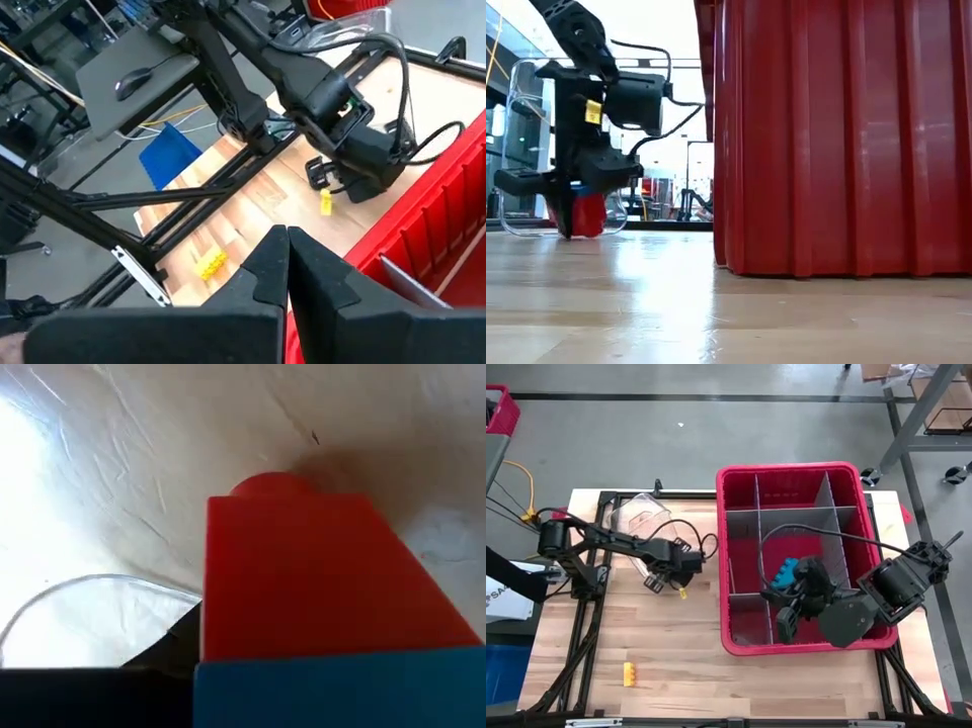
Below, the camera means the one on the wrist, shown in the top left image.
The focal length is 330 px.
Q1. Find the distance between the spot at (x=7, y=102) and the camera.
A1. Approx. 336.9 centimetres.

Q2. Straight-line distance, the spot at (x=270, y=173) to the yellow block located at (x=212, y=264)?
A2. Approx. 23.0 centimetres.

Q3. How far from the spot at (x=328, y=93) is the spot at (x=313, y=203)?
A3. Approx. 27.3 centimetres.

